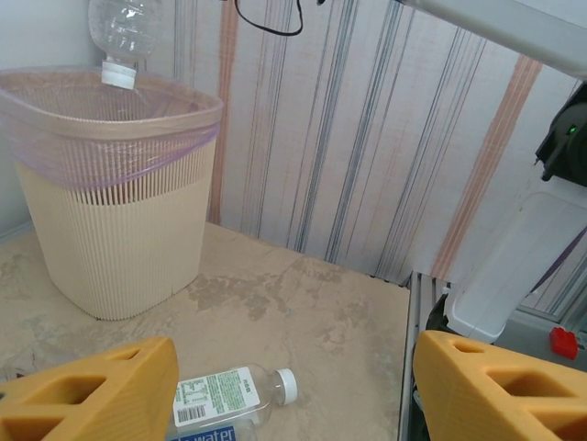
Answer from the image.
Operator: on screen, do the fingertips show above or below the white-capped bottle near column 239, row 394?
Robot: Above
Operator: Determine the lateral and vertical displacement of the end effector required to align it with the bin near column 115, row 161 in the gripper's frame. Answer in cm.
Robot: 19.6 cm to the left; 4.4 cm down
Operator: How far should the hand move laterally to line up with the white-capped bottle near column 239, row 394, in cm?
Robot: 6.0 cm to the left
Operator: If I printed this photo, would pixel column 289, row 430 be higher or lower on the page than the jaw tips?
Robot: Lower
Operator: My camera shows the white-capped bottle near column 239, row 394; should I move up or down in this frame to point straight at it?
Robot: Down
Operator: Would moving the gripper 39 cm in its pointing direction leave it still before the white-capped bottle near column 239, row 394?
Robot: No
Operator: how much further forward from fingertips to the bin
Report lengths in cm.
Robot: Roughly 30.9 cm
